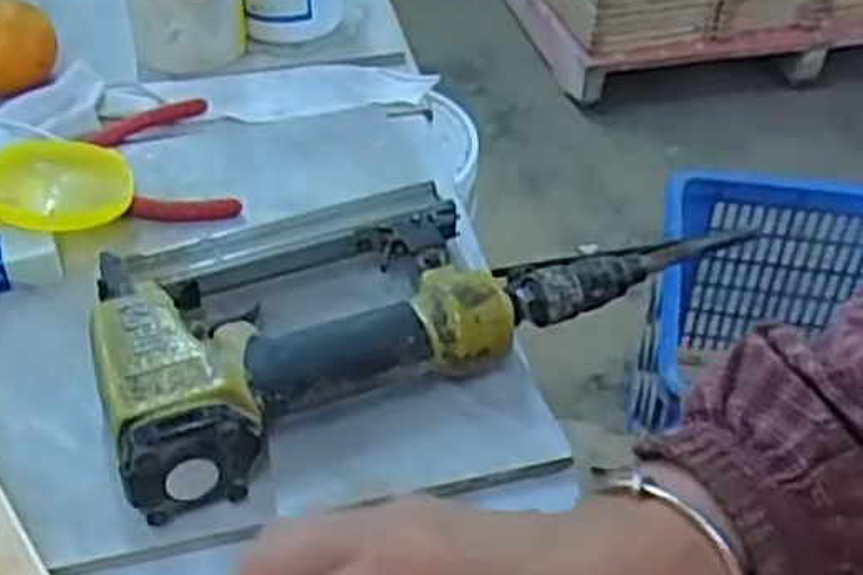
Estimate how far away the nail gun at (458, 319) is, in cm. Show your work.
Edges: (94, 377), (756, 231)
Actual size ≈ 30.6 cm
Size in pixels = sqrt((756 - 94)^2 + (377 - 231)^2) = 678 px
Focal length ≈ 980 px
Distance from the camera = focal length * actual size / size in pixels = 980 * 30.6 / 678 = 44.2 cm
